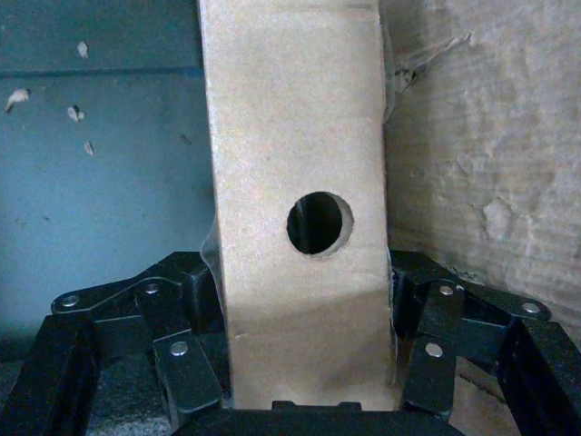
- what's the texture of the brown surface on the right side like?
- It looks wrinkled and uneven, with creases and ripples.
- Is the box at column 300, row 137 less than 6.8 centimetres from the camera?
- No.
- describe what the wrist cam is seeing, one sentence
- A black two-fingered gripper is positioned around a tan cardboard piece with a round hole in it, with a blue-green surface on the left and a wrinkled brown surface on the right.
- Compute the depth of pixel column 39, row 397 in camera coordinates. Give it in cm. Round it. Spell it out.
- Seven centimetres.
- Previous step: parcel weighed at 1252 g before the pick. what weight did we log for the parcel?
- 1252 g
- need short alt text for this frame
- Black gripper jaws on either side of a tan cardboard item.
